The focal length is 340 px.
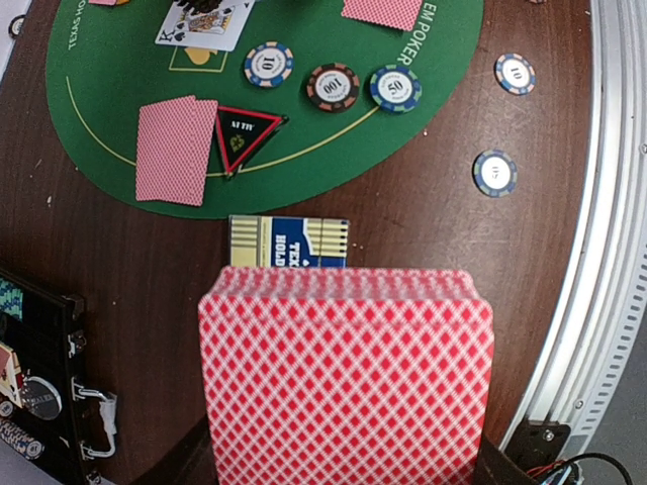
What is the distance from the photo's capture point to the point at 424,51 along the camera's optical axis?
0.244 metres

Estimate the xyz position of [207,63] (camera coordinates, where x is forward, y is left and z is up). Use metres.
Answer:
(0.254, 0.109, 0.167)

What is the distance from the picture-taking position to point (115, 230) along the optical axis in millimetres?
279

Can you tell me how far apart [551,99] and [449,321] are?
0.965 feet

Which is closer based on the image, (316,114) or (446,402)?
(446,402)

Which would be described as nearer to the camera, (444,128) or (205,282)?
(444,128)

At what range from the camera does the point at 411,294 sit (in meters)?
0.066

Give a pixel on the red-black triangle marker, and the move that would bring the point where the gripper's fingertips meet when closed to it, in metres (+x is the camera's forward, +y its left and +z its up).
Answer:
(246,136), offset (0.156, 0.068, 0.143)

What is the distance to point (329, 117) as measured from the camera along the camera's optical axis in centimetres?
25.5

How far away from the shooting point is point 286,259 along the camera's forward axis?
252mm

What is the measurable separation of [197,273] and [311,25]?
235mm

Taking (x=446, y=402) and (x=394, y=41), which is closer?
(x=446, y=402)

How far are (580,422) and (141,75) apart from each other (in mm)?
577

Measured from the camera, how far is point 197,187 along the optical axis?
260 mm

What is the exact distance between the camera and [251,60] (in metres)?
0.239

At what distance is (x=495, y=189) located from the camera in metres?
0.254

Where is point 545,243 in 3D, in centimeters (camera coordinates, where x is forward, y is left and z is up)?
(25.9, -18.7, 0.9)

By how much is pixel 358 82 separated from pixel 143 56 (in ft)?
0.693
